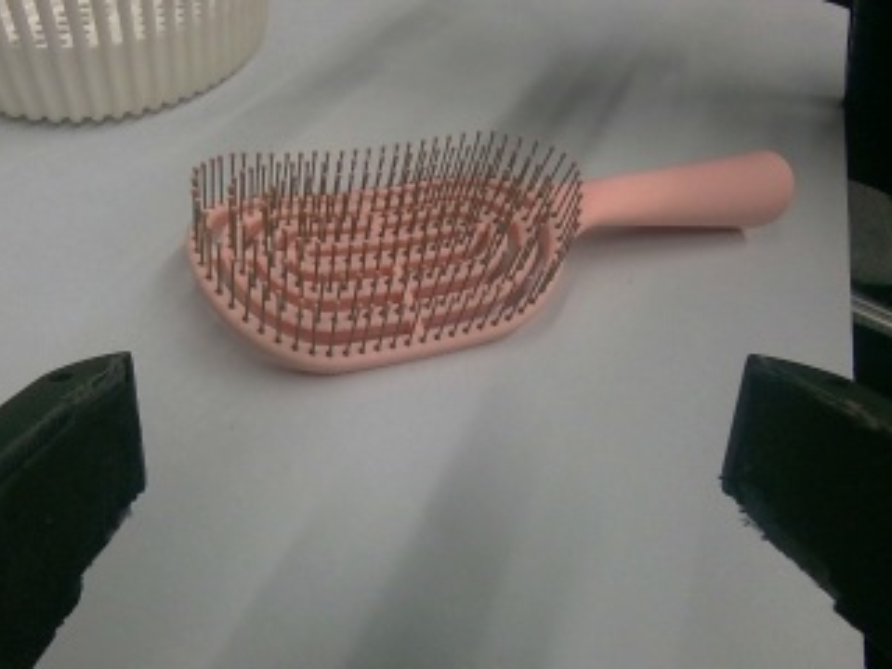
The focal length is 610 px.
**Does the pink handle fit in 0.01 m of space side to side? Answer yes or no.**
No

**Work out how far the pink handle seen at x=728, y=190 is from the basket seen at x=40, y=59. Tell me briefly.**
Around 0.245 m, point to point.

